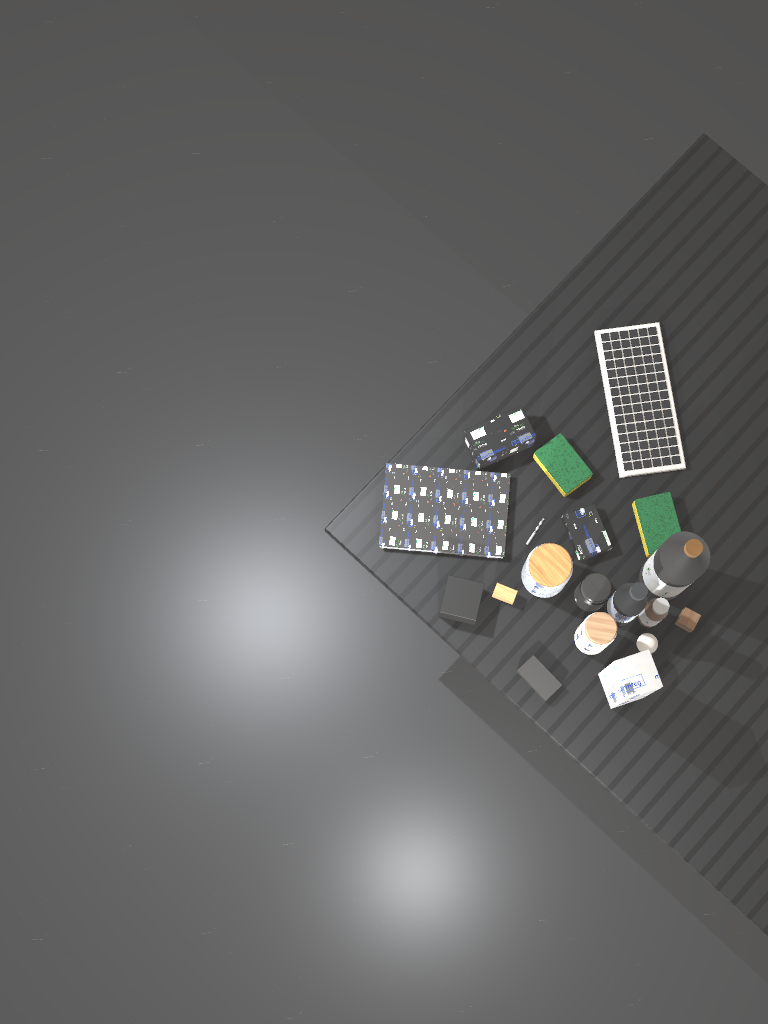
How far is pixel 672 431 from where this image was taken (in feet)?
9.865

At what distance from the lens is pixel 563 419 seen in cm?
302.9

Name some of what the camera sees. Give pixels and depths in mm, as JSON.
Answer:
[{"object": "keyboard", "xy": [639, 400], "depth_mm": 3020}]

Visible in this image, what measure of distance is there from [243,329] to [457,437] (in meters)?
1.163

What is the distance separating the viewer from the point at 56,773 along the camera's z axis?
3.768 m

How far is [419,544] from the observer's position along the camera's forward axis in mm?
2950

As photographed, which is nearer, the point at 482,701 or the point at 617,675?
the point at 617,675

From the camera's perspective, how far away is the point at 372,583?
3.871 meters

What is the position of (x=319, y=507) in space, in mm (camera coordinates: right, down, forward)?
(-164, -11, 3912)

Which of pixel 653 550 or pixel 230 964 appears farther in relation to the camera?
pixel 230 964

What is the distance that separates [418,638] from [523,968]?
0.829 meters

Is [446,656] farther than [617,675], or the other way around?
[446,656]

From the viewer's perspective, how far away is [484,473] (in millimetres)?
2980

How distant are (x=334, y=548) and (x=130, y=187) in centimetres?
112.1

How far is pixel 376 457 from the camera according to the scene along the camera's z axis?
3.940 metres

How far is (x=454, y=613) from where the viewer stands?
2886 mm

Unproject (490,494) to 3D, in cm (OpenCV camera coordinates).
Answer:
(20.6, -3.4, 297.1)

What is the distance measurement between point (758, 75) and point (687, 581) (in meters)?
1.994
